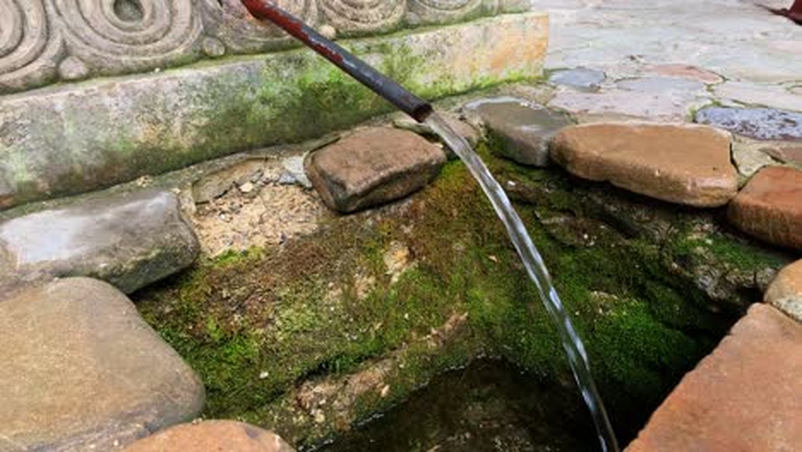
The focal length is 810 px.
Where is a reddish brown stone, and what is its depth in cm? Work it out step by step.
Pixel: (652, 160)
Endpoints: (552, 142), (736, 173)
Apparent span = √((736 − 552)² + (173 − 142)²) = 187 px
True span ≈ 29.2 cm
Distance = focal length × true span / apparent span = 810 × 29.2 / 187 = 126.5 cm
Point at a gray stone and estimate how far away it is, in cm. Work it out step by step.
Pixel: (372, 168)
Endpoints: (311, 178), (444, 154)
Apparent span = √((444 − 311)² + (178 − 154)²) = 135 px
True span ≈ 21.6 cm
Distance = focal length × true span / apparent span = 810 × 21.6 / 135 = 129.6 cm
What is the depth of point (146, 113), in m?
1.230
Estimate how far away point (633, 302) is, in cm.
134.0
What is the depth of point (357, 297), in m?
1.340
